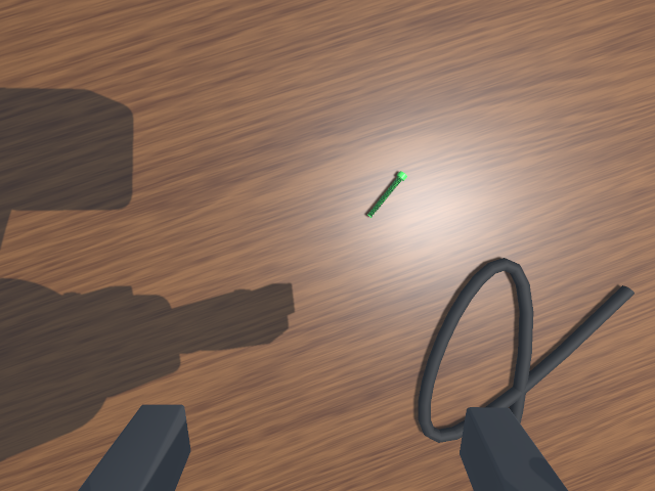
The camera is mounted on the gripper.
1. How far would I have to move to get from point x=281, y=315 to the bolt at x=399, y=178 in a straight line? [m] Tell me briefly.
Straight line: 0.091m.
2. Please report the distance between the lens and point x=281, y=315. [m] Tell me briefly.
Close to 0.195m.
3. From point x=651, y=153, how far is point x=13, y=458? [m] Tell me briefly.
Close to 0.366m.
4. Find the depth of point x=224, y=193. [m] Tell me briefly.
Maybe 0.183m.
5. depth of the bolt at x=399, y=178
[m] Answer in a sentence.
Its depth is about 0.188m.
